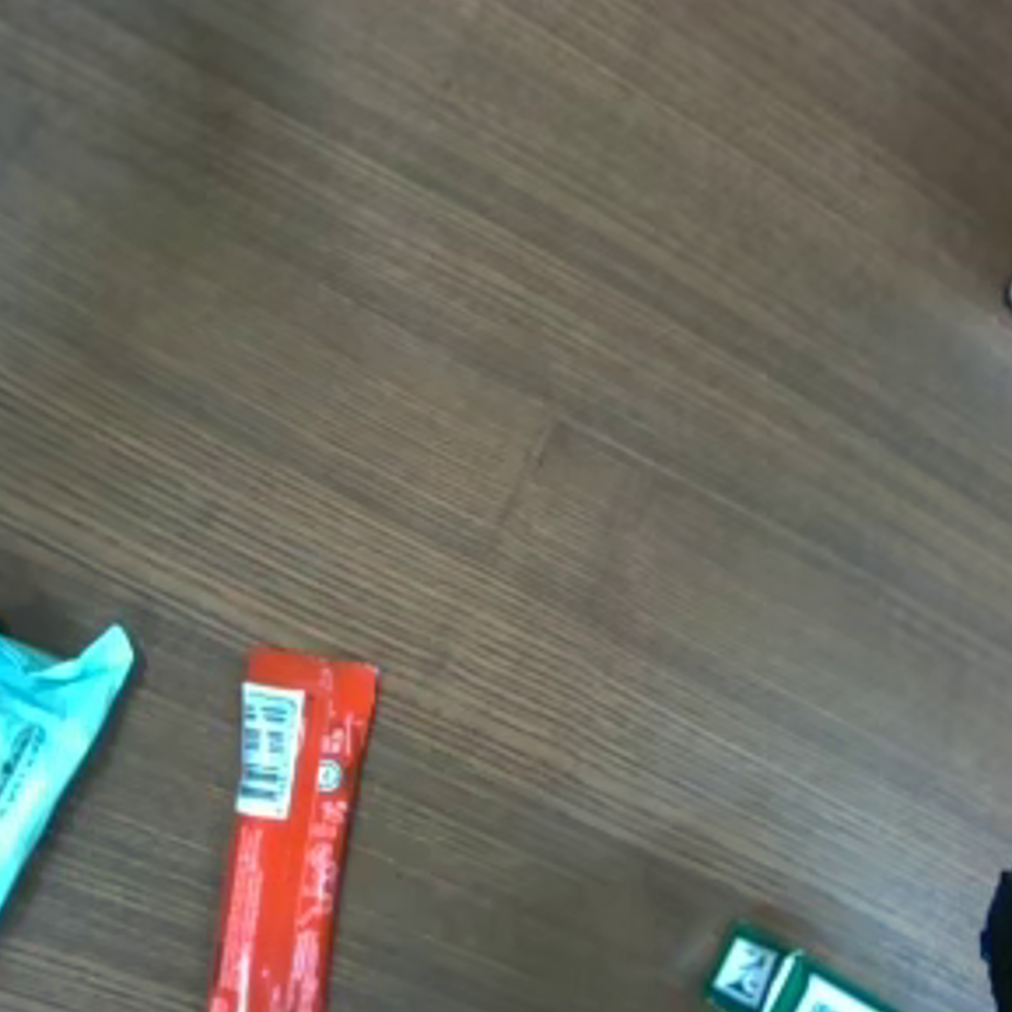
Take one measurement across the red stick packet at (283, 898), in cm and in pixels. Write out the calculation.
True size ~ 2.8 cm
Endpoints: (226, 892), (334, 905)
Size in the image = sqrt((334 - 226)**2 + (905 - 892)**2) = 109 px
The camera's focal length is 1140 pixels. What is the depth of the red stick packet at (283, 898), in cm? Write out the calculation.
Depth = focal length * true size / size in the image = 1140 * 2.8 / 109 = 29.3 cm
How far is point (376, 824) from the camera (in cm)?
30.7
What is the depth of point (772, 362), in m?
0.37
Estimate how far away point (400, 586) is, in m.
0.32
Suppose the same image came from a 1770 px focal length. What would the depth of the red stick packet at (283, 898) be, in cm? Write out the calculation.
Depth = focal length * true size / size in the image = 1770 * 2.8 / 109 = 45.5 cm
